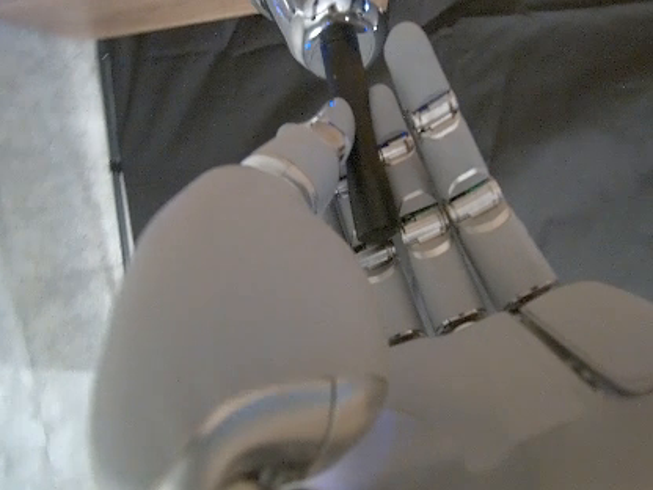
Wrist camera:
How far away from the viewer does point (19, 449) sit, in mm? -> about 856 mm
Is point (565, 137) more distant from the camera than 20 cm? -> yes
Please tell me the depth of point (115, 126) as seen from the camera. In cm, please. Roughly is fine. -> about 90 cm
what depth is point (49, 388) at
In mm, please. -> about 897 mm
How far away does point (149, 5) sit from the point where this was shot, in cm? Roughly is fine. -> about 66 cm
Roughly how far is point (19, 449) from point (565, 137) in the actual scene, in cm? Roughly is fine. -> about 125 cm
